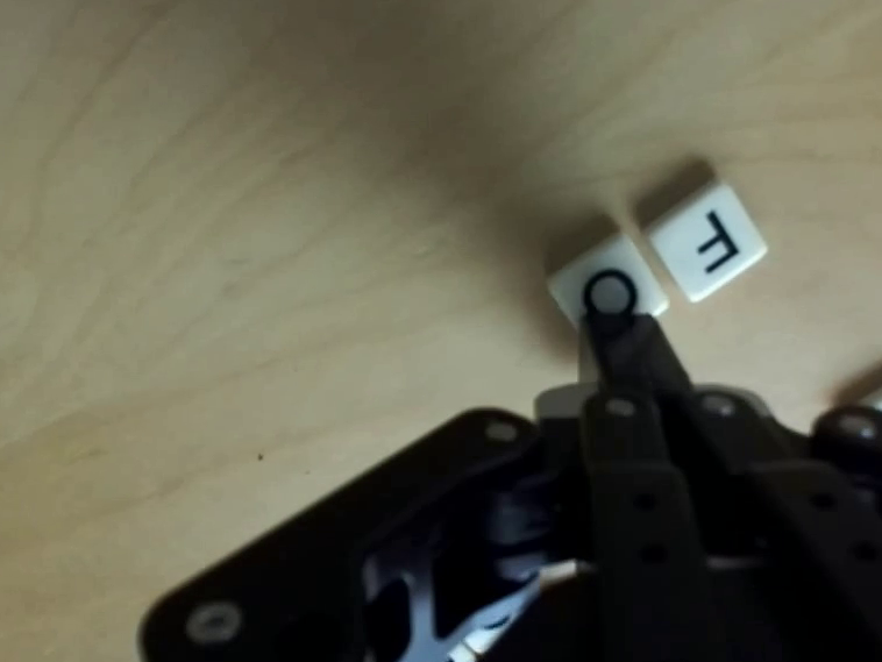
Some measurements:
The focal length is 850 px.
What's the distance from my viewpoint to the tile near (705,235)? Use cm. 16.6 cm
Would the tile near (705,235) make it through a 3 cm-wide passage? Yes
